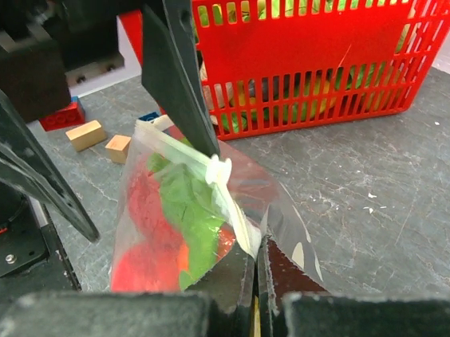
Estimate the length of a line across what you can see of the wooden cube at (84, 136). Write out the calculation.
True size ≈ 4.8 cm
Edges: (71, 142), (102, 129)
Size in pixels = √((102 - 71)² + (142 - 129)²) = 34 px
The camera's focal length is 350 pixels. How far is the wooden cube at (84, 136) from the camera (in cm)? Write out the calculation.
Distance = focal length · true size / size in pixels = 350 · 4.8 / 34 = 49.4 cm
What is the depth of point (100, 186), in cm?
47.9
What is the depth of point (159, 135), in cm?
19.5
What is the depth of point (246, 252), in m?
0.108
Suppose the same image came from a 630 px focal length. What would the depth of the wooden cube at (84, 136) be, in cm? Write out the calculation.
Distance = focal length · true size / size in pixels = 630 · 4.8 / 34 = 88.9 cm
